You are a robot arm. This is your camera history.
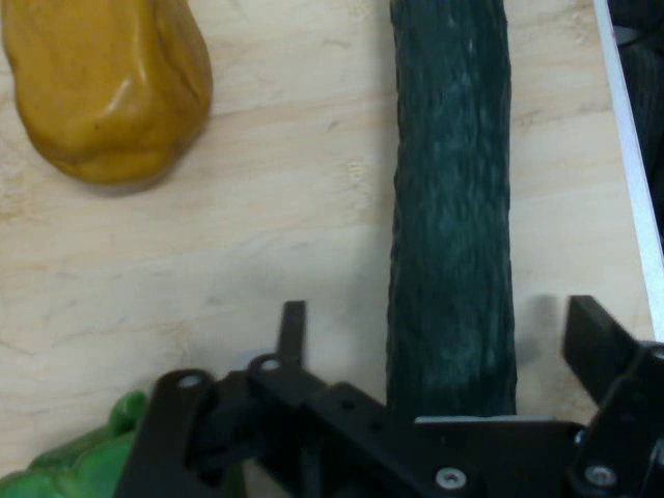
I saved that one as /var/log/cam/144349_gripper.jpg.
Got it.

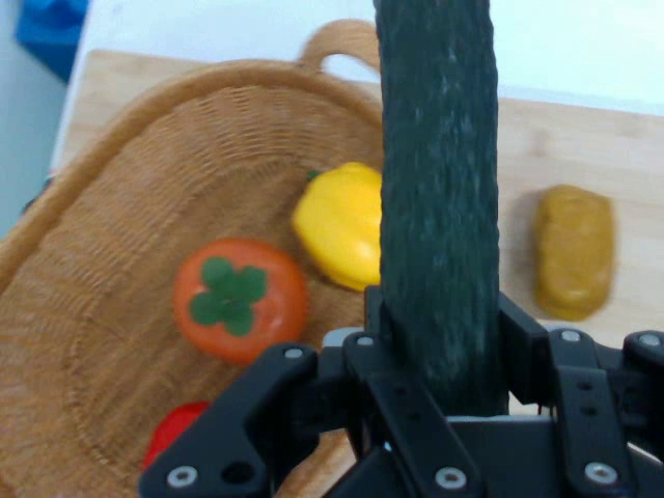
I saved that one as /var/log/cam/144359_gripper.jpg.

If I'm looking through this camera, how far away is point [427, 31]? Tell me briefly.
About 6.2 in.
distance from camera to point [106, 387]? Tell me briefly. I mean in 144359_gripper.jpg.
Approximately 17.9 in.
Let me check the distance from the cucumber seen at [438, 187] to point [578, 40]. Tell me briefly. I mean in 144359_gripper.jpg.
15.6 in or so.
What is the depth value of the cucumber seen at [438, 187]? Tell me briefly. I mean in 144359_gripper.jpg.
Approximately 6.2 in.
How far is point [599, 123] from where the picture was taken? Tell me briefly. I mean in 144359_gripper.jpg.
About 18.5 in from the camera.
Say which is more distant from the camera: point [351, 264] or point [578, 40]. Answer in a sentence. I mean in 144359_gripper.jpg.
Point [578, 40] is further away.
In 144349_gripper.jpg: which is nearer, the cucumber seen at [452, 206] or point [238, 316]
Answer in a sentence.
The cucumber seen at [452, 206] is nearer the lens.
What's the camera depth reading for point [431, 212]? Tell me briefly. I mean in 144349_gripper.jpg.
6.9 in or so.
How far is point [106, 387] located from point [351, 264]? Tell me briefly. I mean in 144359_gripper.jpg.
~8.1 in
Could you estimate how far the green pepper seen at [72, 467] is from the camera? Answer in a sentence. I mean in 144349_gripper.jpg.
Its depth is about 6.4 in.
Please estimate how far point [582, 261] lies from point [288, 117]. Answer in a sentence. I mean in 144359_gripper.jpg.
It comes to 8.9 in.
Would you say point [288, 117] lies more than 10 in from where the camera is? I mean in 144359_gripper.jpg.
yes
